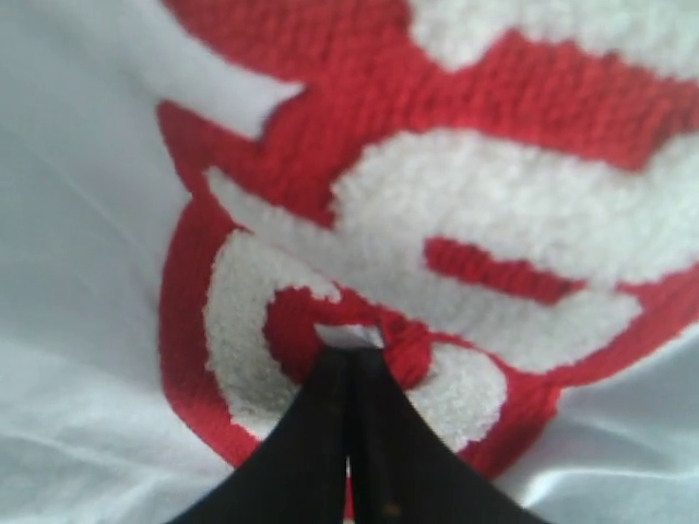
Operator: Depth check: which is nearer the camera, pixel x=235, y=461 or the T-shirt at x=109, y=218?
Robot: The T-shirt at x=109, y=218
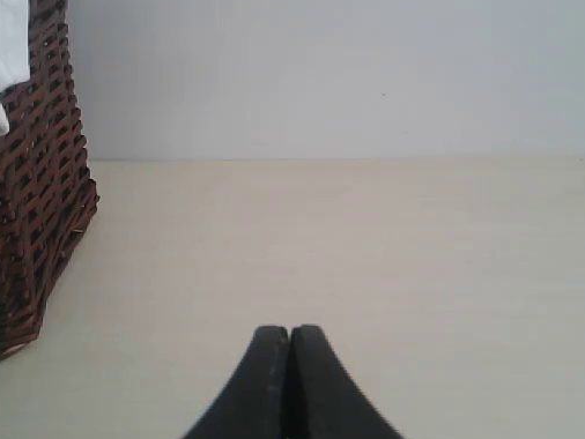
Operator: Depth check: which is nearer the camera, pixel x=251, y=384 or the plain pale wall at x=382, y=58?
Robot: Pixel x=251, y=384
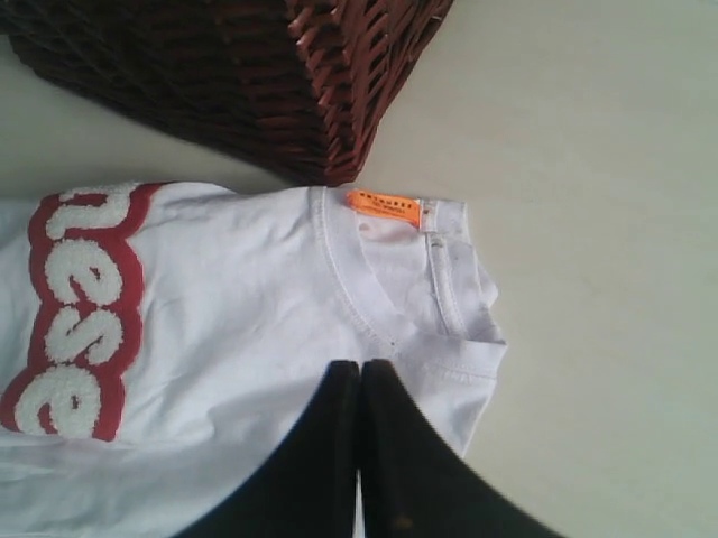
Operator: Depth check: which is nearer the camera, pixel x=329, y=482 or pixel x=122, y=374?
Robot: Pixel x=329, y=482
